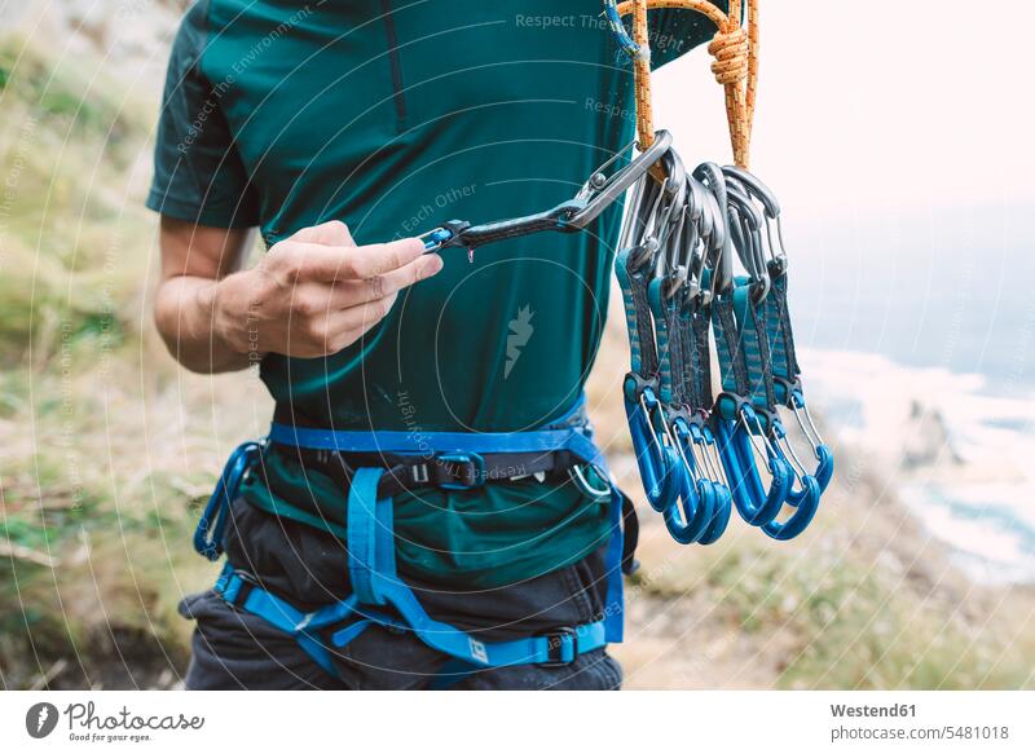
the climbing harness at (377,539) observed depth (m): 1.2
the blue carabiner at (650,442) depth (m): 1.1
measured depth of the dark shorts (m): 1.2
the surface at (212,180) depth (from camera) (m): 1.3
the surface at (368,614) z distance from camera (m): 1.2
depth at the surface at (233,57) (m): 1.2
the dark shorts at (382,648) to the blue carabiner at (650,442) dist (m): 0.3
